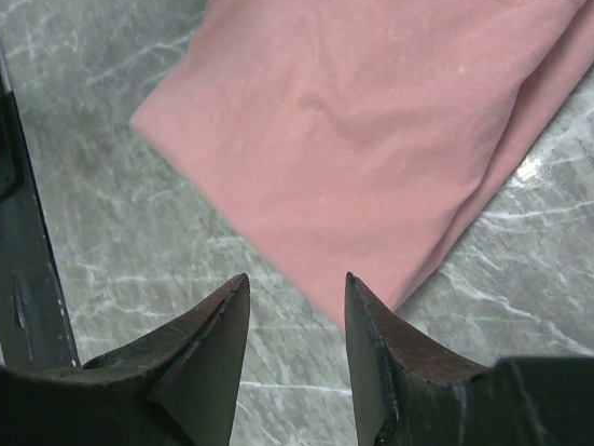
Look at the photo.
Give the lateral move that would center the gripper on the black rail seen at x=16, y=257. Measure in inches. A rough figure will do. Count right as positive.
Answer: -13
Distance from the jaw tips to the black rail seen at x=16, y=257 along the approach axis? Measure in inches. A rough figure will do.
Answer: 8
